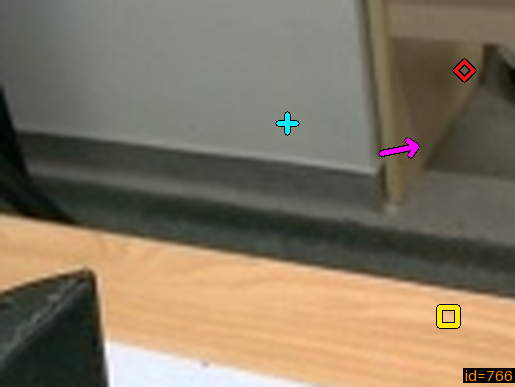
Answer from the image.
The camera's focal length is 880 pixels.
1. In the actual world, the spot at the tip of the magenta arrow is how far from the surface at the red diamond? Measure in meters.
about 0.3 m
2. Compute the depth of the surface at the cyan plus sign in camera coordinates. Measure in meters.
about 1.6 m
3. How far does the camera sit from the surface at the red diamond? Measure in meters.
about 1.9 m
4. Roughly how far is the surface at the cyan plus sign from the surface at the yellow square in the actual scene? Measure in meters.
about 1.2 m
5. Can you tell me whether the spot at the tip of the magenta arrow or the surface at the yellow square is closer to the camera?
the surface at the yellow square
